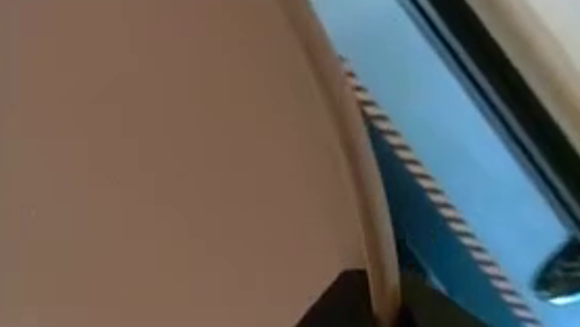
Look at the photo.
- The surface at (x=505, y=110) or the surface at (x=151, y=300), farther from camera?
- It's the surface at (x=505, y=110).
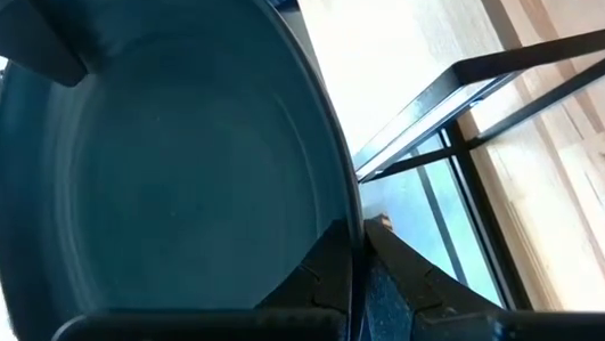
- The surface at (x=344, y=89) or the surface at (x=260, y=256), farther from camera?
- It's the surface at (x=344, y=89).
